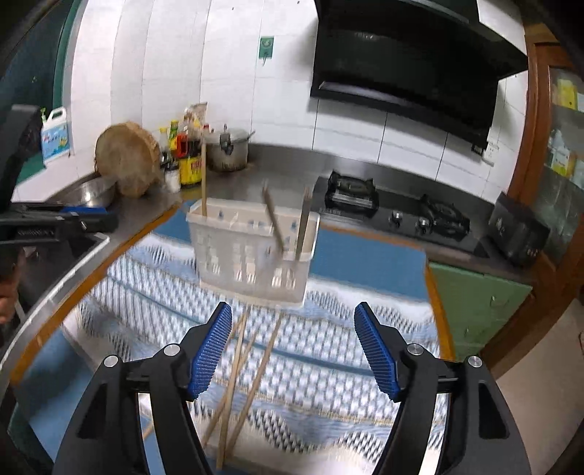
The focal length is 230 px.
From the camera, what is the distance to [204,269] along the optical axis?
36.1 cm

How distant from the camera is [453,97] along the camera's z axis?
24.80 inches

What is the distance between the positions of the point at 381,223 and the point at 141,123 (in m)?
1.020

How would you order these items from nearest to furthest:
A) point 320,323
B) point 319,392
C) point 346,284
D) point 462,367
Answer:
point 462,367
point 319,392
point 320,323
point 346,284

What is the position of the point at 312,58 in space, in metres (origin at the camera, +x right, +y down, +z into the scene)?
(0.101, -0.882, 0.763)

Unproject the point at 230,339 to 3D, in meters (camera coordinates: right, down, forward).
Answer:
(-0.089, 0.134, 0.307)

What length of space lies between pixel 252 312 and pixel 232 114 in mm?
1065

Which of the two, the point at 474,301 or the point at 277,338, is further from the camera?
the point at 474,301

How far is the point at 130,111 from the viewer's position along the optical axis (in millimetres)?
589

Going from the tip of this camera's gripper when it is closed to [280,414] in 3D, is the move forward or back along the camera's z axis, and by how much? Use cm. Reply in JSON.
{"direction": "forward", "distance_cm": 9.5}

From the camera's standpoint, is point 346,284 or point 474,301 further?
point 474,301

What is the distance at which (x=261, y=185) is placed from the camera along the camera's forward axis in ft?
2.868

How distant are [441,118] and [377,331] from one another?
1097mm

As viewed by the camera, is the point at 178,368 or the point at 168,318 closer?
the point at 178,368

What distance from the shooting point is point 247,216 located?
35.2cm

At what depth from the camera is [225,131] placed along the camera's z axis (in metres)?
0.919

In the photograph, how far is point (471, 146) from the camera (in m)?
0.775

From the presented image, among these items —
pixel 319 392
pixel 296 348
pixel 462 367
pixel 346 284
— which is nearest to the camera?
pixel 462 367

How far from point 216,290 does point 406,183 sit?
1004 millimetres

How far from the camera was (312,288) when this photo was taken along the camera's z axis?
16.05 inches

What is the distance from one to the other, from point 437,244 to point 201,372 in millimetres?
785

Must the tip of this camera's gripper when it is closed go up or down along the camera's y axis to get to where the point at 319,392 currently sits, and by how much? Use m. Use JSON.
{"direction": "down", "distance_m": 0.154}

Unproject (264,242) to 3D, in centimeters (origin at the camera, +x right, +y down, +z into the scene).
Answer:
(-3.5, -0.9, 29.8)

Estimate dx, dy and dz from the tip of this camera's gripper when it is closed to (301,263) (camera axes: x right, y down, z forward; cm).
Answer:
(1.4, -1.5, 18.8)

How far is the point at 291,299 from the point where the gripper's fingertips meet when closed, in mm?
237

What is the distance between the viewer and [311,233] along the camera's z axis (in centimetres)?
33.9

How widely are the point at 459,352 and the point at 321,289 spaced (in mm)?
1057
